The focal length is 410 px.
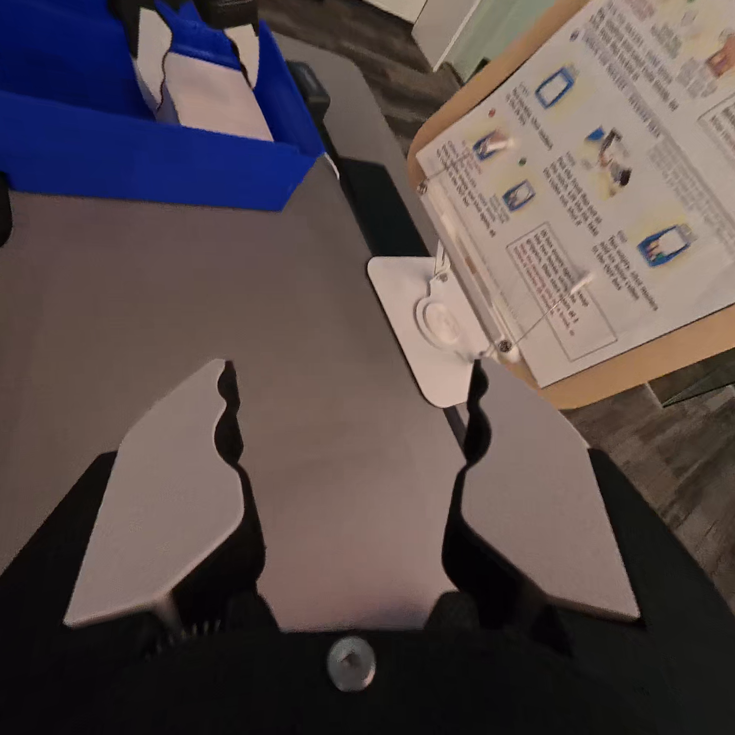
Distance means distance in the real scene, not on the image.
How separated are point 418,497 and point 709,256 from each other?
32.4 cm

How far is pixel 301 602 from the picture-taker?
1.069 ft

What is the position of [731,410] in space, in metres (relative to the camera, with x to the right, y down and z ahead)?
(2.624, 0.315, 2.999)

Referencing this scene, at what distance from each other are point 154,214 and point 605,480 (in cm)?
46.9

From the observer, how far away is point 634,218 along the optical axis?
1.138 feet

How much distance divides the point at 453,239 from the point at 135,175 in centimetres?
31.2

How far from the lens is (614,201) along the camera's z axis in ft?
1.163

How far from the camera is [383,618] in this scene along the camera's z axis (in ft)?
1.163

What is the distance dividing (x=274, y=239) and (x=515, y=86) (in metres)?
0.292

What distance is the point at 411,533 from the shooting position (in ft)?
1.335

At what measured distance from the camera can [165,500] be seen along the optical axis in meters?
0.075

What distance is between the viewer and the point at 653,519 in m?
0.073

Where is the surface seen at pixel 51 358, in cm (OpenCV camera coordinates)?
(-24.9, -0.6, 31.2)

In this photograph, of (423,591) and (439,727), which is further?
(423,591)

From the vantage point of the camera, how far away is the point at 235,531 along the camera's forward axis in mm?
69

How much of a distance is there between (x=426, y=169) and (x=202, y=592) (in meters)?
0.459

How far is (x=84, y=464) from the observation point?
0.292 m

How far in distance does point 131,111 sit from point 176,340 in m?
0.293

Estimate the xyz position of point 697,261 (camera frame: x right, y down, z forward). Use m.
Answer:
(0.254, -0.081, 0.323)

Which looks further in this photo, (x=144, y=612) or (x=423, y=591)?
(x=423, y=591)
